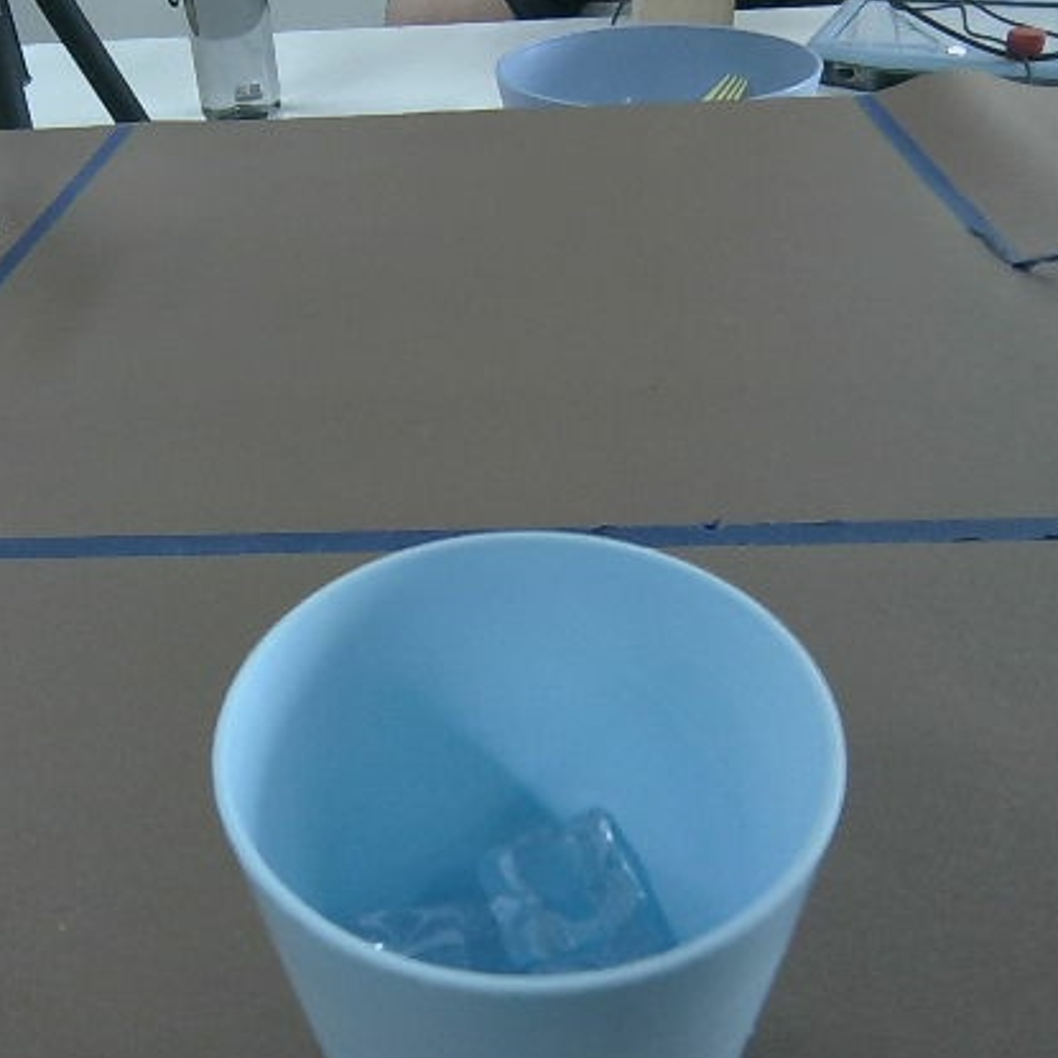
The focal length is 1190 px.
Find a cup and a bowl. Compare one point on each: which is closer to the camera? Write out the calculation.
Cup: pixel (475, 689), depth ≈ 18.6 cm
Bowl: pixel (623, 65), depth ≈ 80.4 cm
Comparison: 18.6 < 80.4
Closer: cup
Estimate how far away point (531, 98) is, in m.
0.68
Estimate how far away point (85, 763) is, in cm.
26.5
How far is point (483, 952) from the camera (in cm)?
18.5
